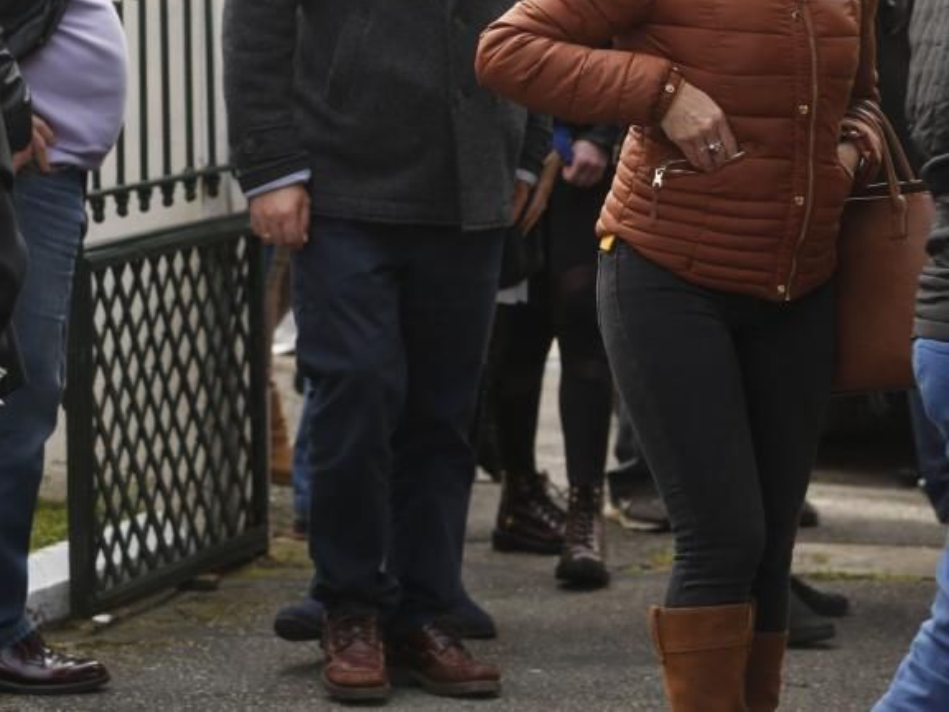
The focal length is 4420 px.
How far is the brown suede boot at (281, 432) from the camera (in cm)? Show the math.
Opposite edges: (276, 382), (276, 484)
Physical span across the view ≈ 30.6 cm
Span in pixels = 484 − 382 = 102 px
Depth = focal length × physical span ÷ span in pixels = 4420 × 30.6 ÷ 102 = 1326.0 cm
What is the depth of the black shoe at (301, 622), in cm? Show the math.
Opposite edges: (272, 622), (324, 622)
Physical span across the view ≈ 11.4 cm
Span in pixels = 324 − 272 = 52 px
Depth = focal length × physical span ÷ span in pixels = 4420 × 11.4 ÷ 52 = 969.0 cm
